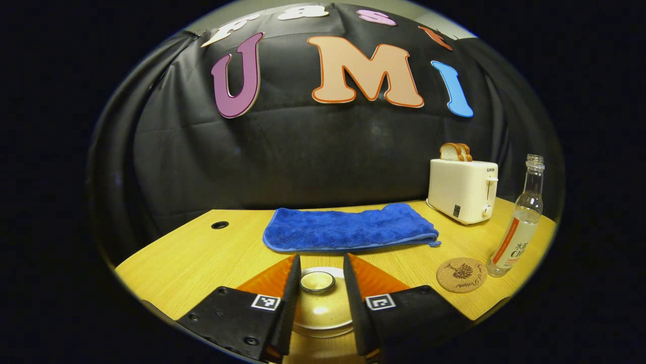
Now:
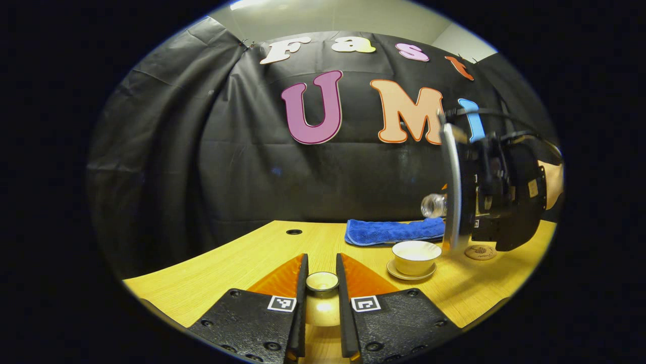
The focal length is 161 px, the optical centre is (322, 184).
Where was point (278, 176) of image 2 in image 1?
[206, 160]
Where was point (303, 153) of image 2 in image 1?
[230, 129]
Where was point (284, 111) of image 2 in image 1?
[212, 88]
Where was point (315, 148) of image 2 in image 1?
[239, 121]
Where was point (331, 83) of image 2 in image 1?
[252, 45]
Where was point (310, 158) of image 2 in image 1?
[236, 134]
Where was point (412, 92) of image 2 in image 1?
[366, 48]
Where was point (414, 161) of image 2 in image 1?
[368, 127]
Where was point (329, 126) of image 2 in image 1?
[248, 91]
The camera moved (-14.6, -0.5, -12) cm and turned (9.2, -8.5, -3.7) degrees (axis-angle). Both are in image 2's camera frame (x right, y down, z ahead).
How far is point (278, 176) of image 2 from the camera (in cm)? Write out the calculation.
Same point in image 1: (206, 160)
Lens distortion: too large to triangulate
Depth ~ 63.8 cm
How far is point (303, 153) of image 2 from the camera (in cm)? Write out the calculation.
Same point in image 1: (230, 129)
Lens distortion: too large to triangulate
Depth ~ 61.8 cm
